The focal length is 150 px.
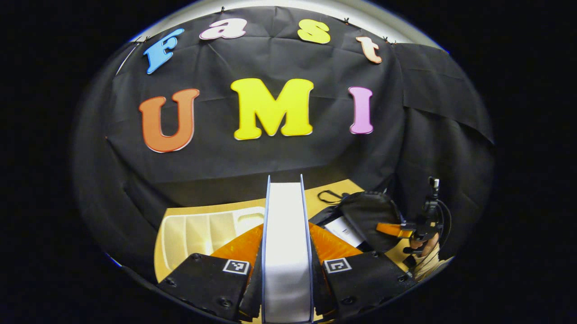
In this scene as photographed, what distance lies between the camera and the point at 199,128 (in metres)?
0.496

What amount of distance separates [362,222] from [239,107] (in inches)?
25.82

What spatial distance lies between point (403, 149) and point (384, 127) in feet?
0.769

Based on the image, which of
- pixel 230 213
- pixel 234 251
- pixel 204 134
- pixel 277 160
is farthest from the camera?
pixel 277 160

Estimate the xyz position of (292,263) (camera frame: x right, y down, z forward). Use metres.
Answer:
(0.003, 0.082, 0.080)

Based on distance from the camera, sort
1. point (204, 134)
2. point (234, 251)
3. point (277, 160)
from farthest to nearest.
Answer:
point (277, 160), point (204, 134), point (234, 251)

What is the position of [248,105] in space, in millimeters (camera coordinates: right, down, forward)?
(-164, -276, 531)

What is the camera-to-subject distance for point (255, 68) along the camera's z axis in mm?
461

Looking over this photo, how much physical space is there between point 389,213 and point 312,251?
35.0 centimetres

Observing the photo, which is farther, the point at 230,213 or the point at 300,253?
the point at 230,213

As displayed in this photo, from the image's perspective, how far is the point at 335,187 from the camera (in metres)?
0.816

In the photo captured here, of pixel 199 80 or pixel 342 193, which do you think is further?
pixel 342 193

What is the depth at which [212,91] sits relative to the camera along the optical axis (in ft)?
1.497

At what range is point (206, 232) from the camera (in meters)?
0.372

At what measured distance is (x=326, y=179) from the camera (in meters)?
0.804

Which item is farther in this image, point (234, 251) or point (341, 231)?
point (341, 231)

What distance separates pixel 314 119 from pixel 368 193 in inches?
17.67

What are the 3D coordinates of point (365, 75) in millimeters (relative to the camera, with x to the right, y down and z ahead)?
(457, -590, 585)

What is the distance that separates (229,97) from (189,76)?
9.36 inches

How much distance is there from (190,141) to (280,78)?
494 mm

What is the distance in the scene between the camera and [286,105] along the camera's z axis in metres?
0.575

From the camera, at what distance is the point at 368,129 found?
73.2 cm

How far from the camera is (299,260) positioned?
0.270 ft
